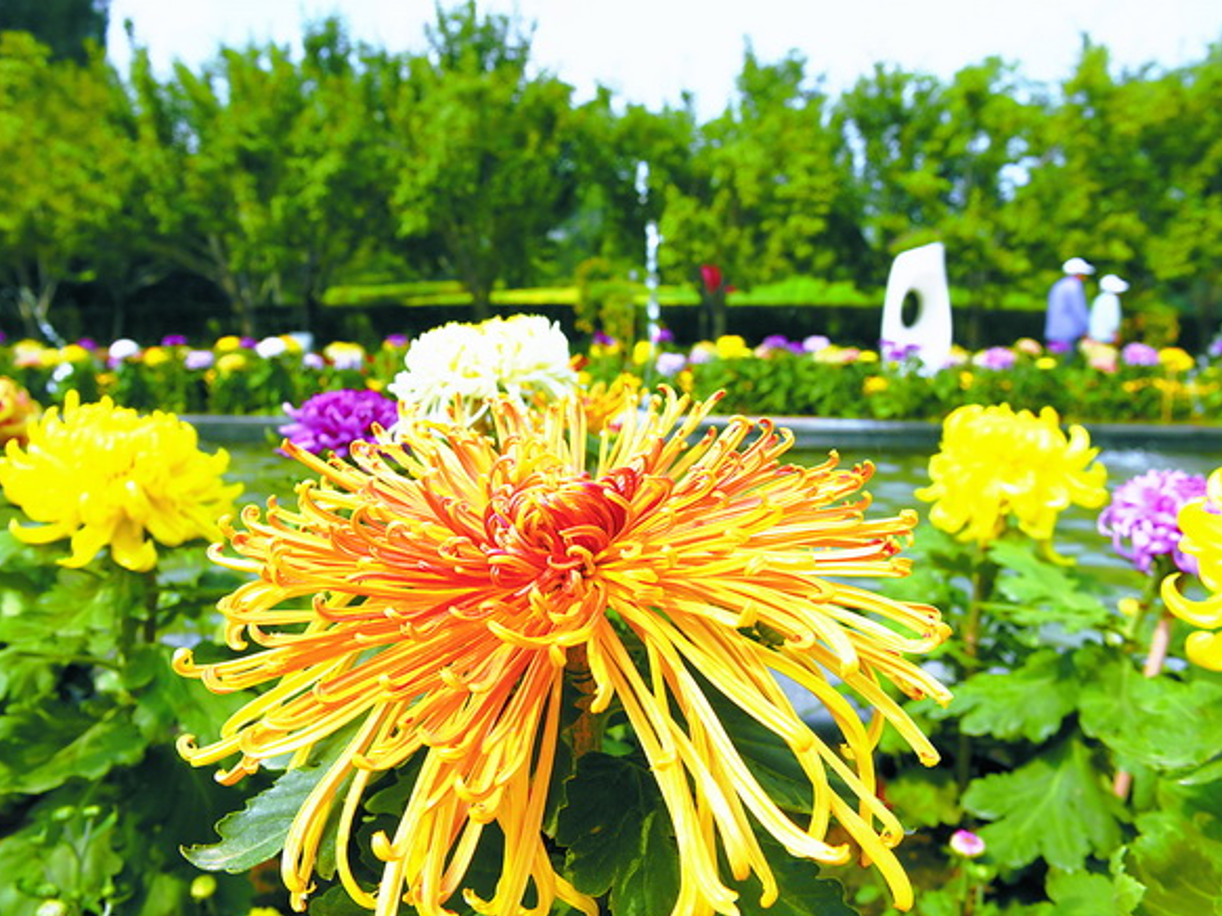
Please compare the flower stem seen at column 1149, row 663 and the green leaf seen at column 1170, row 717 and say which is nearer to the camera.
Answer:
green leaf
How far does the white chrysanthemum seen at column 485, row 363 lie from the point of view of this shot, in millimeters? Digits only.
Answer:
663
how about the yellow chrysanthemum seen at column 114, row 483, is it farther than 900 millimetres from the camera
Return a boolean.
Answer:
false
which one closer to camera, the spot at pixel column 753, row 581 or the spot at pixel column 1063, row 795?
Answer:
spot at pixel column 753, row 581
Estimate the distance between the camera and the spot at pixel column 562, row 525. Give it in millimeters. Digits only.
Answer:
336
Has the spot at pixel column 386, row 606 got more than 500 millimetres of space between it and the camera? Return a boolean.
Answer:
false
